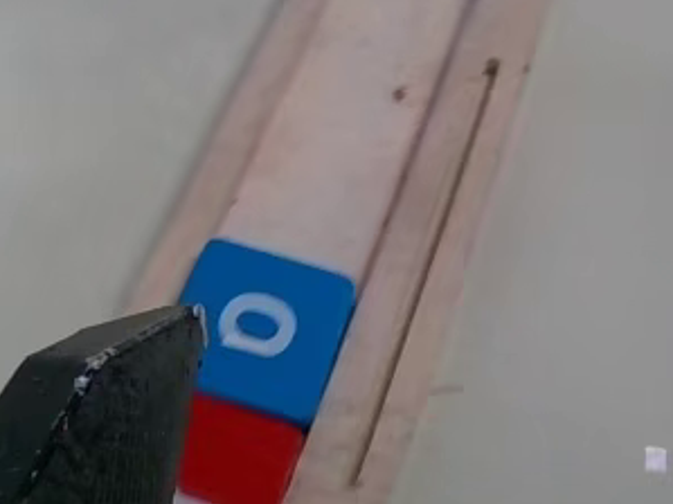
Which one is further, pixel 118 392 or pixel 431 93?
pixel 431 93

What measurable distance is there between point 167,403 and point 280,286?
0.080m

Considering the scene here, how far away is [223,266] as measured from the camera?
0.175 metres

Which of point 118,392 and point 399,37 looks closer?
point 118,392

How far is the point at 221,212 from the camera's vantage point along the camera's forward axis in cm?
18.4

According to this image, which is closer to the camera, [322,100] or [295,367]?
[295,367]

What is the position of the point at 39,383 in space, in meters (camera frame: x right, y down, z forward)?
(-0.024, 0.011, 0.075)

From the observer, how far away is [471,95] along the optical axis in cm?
19.9

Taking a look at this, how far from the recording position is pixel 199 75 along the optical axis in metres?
0.201

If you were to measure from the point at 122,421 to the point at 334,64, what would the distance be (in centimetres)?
13.6

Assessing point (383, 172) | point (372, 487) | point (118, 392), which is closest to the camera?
point (118, 392)

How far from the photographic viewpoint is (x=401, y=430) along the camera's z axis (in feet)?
0.543

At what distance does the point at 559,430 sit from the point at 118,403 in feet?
0.360

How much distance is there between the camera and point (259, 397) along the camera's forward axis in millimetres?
163

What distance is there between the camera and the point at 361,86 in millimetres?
200

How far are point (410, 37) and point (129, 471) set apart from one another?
148mm

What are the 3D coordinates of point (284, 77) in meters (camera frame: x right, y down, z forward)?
(-0.011, -0.038, 0.200)

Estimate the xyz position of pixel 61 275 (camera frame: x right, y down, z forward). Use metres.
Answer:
(-0.053, 0.005, 0.179)

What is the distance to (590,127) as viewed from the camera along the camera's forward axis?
198 millimetres

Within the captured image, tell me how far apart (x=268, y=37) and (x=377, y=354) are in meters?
0.080

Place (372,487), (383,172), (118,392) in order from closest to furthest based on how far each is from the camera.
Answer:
(118,392) → (372,487) → (383,172)

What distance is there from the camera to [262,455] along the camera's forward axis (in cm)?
16.0
